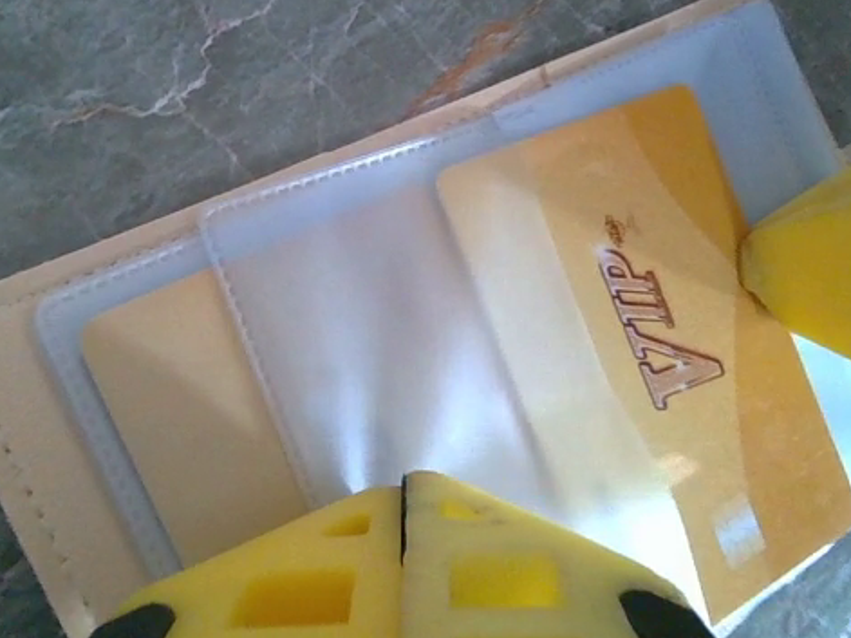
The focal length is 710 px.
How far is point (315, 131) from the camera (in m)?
0.112
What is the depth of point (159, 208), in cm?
10.2
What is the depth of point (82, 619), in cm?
9.0
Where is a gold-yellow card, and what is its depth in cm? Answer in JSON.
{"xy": [602, 226], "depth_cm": 12.1}
